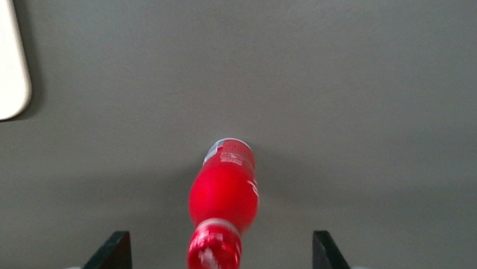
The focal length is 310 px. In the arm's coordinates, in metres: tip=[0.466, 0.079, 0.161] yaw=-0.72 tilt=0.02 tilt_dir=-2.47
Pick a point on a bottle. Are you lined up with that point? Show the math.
Bottle: pixel (224, 197)
Spot straight below the gripper: (218, 236)
Error right in the image ≈ 0.001 m
Error up in the image ≈ 0.008 m
Image right, in the arm's axes = (cos(yaw), sin(yaw)) = (cos(-0.72), sin(-0.72)) = (0.752, -0.659)
Image up, in the arm's axes = (-sin(yaw), cos(yaw)) = (0.659, 0.752)
Move = error right · image right + error up · image up = 0.001 · (0.752, -0.659) + 0.008 · (0.659, 0.752) = (0.006, 0.005) m
Goal = tip + move = (0.466, 0.079) + (0.006, 0.005) = (0.472, 0.084) m
Length of the move = √(0.006² + 0.005²) = 0.008 m
Lined up (within 0.02 m)? 0.008 < 0.02, so yes
